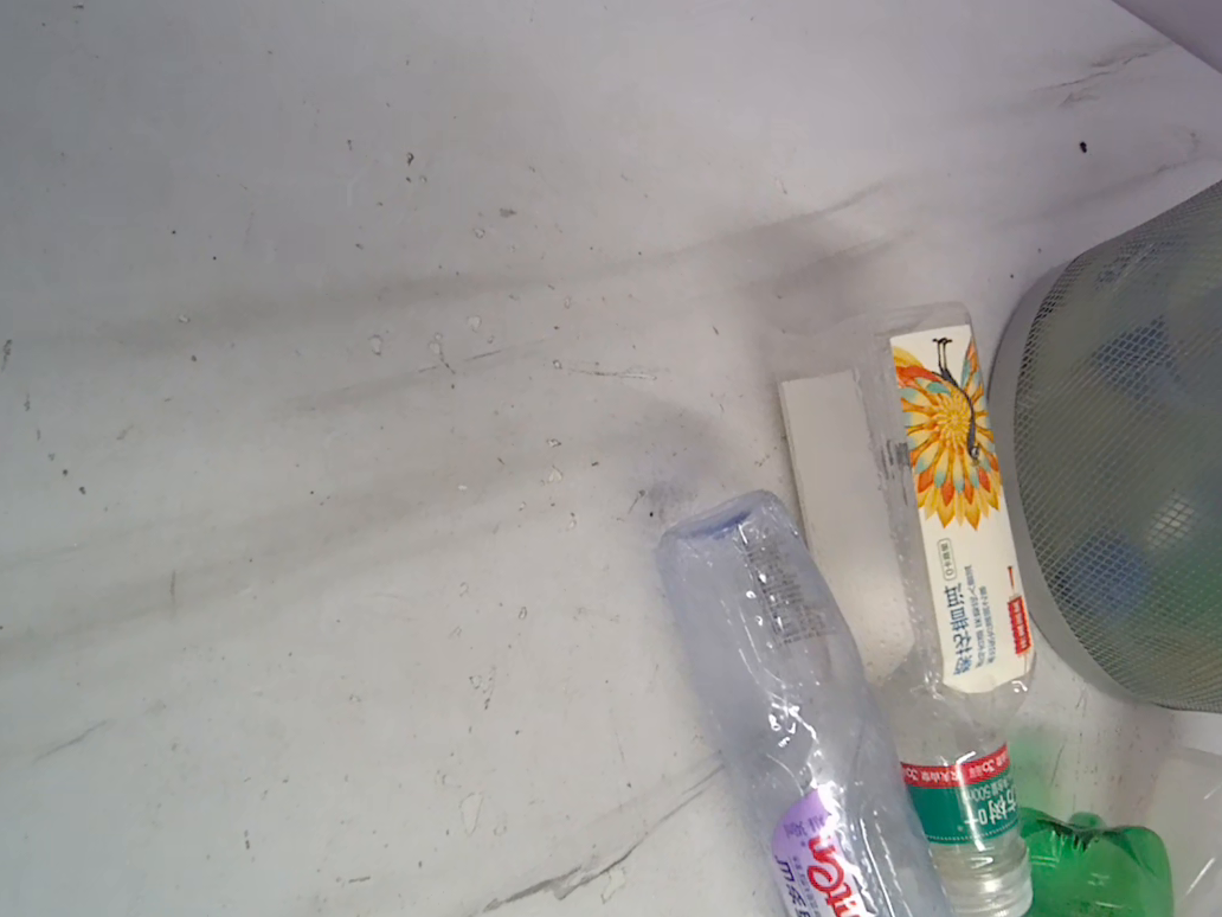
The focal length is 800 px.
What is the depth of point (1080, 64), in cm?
41.9
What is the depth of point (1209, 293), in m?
0.28
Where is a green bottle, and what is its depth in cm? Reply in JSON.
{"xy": [1095, 870], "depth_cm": 30.1}
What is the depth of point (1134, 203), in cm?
42.7
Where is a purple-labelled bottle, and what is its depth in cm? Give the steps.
Pixel: (803, 737)
Edges: (751, 806), (895, 750)
Span in the image = √((895 - 751)² + (806 - 750)²) = 155 px
Real span ≈ 5.0 cm
Distance = focal length · real span / span in the image = 800 · 5.0 / 155 = 25.8 cm
